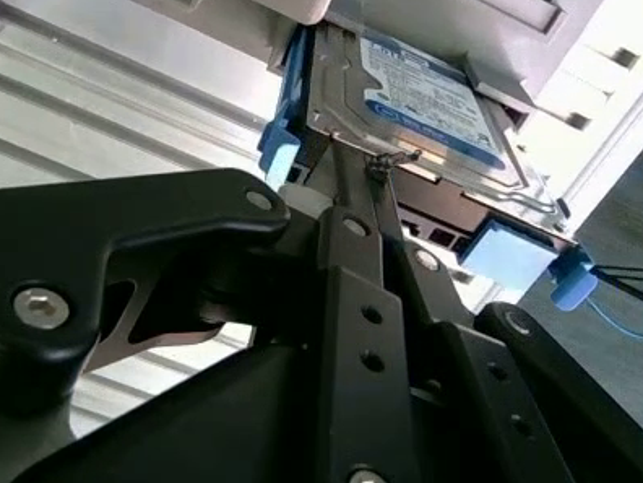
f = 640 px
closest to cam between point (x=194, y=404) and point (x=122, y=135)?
point (x=194, y=404)
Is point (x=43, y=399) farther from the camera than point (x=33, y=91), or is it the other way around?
point (x=33, y=91)
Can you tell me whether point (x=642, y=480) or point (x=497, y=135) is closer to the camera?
point (x=642, y=480)
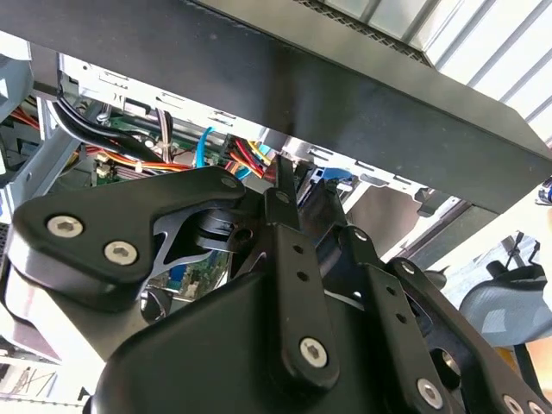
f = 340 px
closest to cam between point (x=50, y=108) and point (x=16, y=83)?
point (x=50, y=108)
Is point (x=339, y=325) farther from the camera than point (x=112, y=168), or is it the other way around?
point (x=112, y=168)
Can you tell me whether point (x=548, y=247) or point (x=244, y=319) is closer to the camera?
point (x=244, y=319)
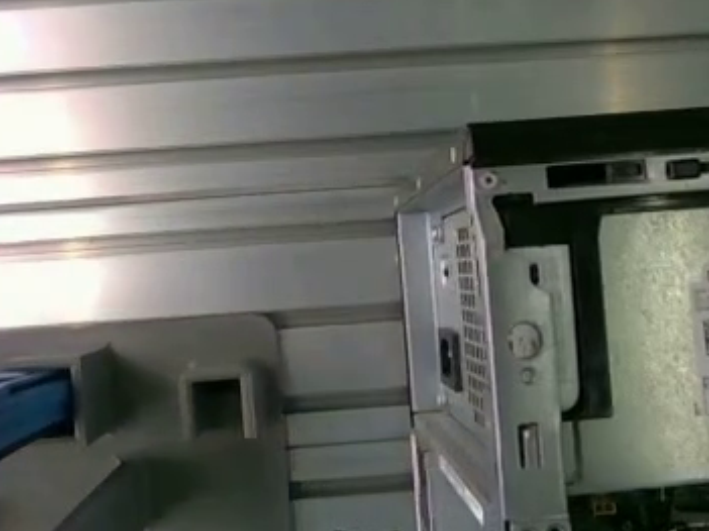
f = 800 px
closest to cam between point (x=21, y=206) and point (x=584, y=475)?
point (x=584, y=475)
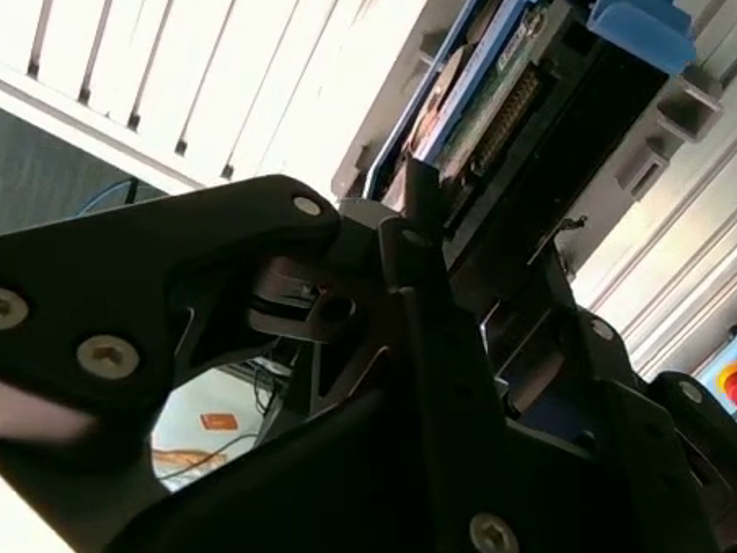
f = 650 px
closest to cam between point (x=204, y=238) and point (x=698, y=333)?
point (x=204, y=238)
